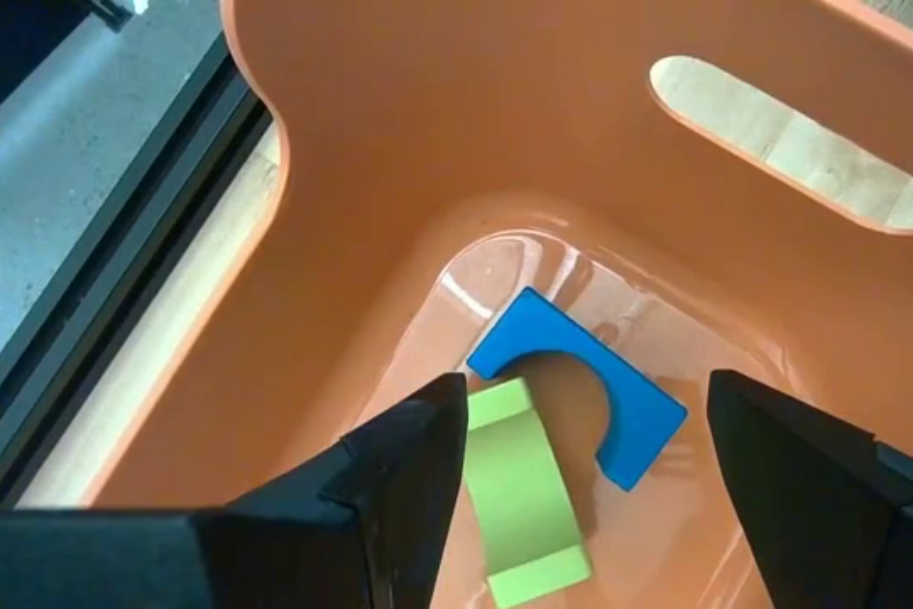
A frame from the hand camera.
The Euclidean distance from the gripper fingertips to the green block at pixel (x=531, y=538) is 0.07 metres.
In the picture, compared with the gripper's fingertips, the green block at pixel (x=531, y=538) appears lower.
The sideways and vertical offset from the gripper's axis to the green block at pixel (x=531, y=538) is 0.01 metres left and 0.06 metres down.
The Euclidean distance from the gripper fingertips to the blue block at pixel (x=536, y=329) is 0.05 metres.
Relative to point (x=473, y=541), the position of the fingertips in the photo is higher.
